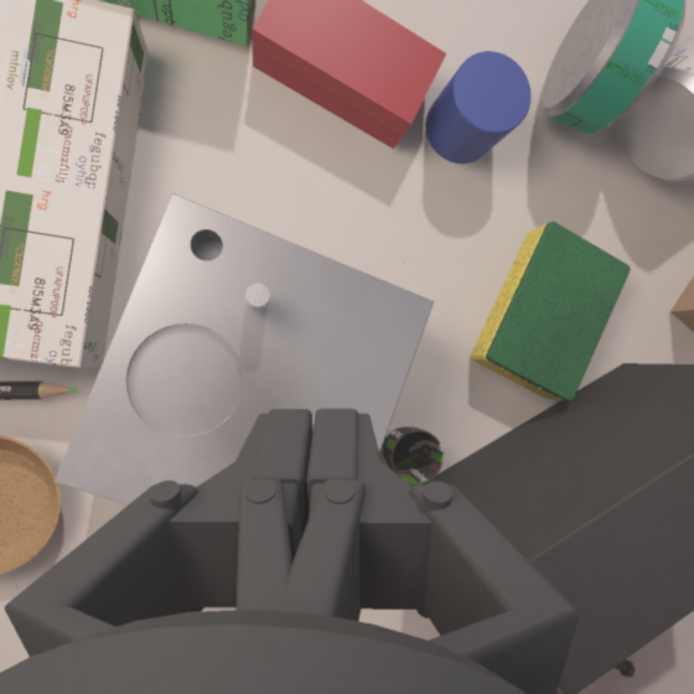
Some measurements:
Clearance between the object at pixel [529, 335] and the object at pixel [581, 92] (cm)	6
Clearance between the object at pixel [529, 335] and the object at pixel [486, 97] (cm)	6
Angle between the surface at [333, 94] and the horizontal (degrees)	90
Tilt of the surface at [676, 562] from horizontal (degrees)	0
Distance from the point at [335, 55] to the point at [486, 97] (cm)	9
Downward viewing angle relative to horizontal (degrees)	80
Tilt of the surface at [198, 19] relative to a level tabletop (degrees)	80
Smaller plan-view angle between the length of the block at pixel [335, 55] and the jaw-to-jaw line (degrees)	27
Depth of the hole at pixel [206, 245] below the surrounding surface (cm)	2
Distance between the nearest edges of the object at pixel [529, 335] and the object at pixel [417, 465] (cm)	6
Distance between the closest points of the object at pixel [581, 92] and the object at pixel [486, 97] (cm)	2
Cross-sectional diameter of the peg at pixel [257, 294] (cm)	1
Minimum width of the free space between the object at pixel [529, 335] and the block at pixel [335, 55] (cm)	10
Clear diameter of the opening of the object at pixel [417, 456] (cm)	3
